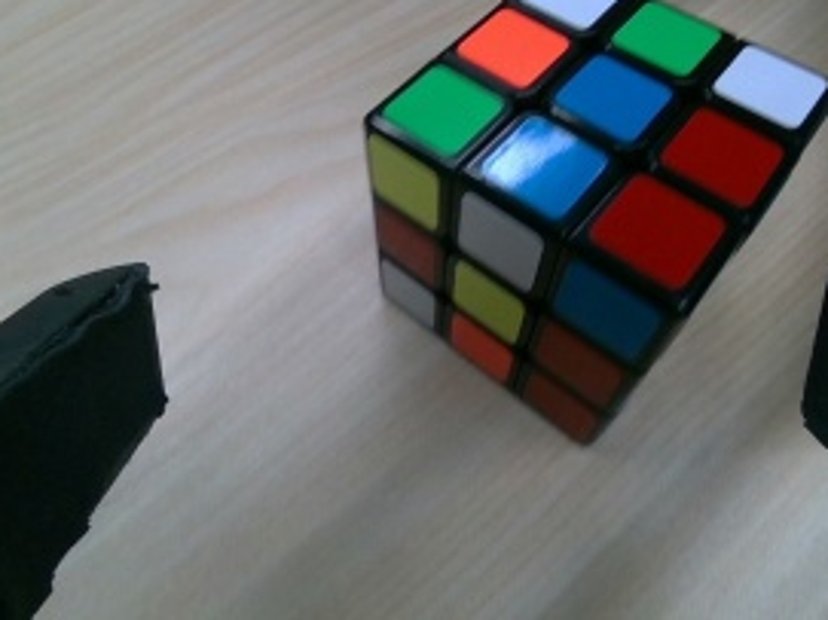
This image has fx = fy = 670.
Q1. Not the length, the width: how wide is the cube? I need it in millimetres.
A1. 55 millimetres.

